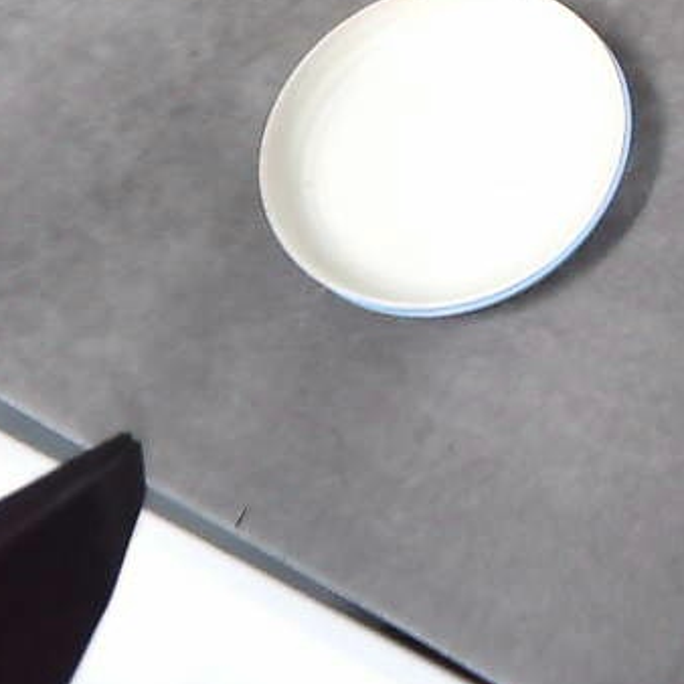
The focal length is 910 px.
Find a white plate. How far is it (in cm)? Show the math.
Position in the image: (446, 148)
Edge pixels: (313, 279), (575, 17)
Apparent size = sqrt((575 - 313)^2 + (279 - 17)^2) = 371 px
Real size: about 19.6 cm
Depth = focal length * real size / apparent size = 910 * 19.6 / 371 = 48.1 cm
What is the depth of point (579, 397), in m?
0.427
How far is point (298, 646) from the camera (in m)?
0.420
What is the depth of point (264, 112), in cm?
57.6
